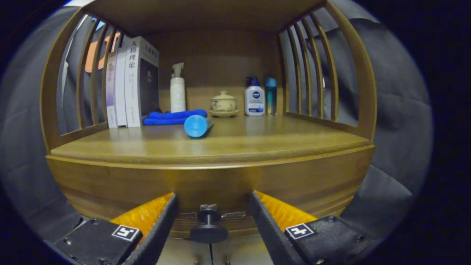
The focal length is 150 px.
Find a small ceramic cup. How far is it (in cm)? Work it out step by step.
Pixel: (223, 104)
Edge pixels: (211, 101), (235, 101)
Span in pixels = 235 − 211 = 24 px
Real span ≈ 6.7 cm
Distance from the camera = focal length × real span / span in pixels = 150 × 6.7 / 24 = 41.9 cm
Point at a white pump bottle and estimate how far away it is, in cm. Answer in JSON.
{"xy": [176, 86], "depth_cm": 40.1}
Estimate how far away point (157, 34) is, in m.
0.379
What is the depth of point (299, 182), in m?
0.137
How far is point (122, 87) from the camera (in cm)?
28.9
